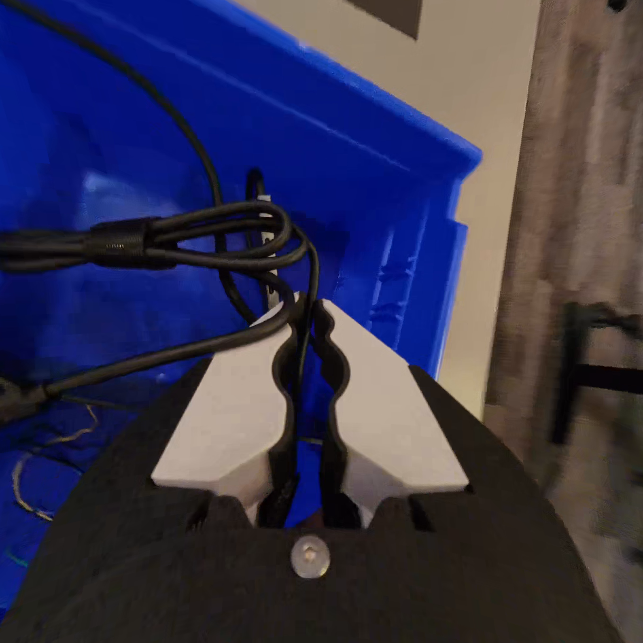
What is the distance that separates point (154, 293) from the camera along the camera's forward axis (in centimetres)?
19.1

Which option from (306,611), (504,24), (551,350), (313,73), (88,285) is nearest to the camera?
(306,611)

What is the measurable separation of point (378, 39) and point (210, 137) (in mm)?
177

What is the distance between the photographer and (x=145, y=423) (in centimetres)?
7.3

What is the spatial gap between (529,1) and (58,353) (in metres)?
0.468

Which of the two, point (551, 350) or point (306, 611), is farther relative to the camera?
point (551, 350)

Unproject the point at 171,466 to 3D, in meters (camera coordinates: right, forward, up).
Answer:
(-0.031, 0.064, -0.030)

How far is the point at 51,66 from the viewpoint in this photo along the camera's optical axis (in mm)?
139

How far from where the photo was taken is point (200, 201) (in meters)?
0.201

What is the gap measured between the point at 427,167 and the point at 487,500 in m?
0.145

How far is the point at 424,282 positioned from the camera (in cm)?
15.4

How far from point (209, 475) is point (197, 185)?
0.186 metres

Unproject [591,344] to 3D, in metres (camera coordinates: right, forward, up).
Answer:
(1.115, 1.406, -0.098)

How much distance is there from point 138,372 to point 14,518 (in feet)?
0.314

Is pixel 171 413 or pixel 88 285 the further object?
pixel 88 285

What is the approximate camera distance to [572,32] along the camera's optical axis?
1.386 metres

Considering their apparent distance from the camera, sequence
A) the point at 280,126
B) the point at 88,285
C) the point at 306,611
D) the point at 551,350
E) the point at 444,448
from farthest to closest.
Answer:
the point at 551,350 → the point at 88,285 → the point at 280,126 → the point at 444,448 → the point at 306,611

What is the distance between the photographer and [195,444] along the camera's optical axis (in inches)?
2.70

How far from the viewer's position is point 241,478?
2.52 inches

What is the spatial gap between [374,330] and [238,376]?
0.104 metres

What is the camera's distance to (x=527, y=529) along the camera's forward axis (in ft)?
0.188

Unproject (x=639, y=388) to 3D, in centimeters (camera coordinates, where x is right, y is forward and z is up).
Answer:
(103.2, 110.5, -22.1)

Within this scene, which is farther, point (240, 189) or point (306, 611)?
point (240, 189)
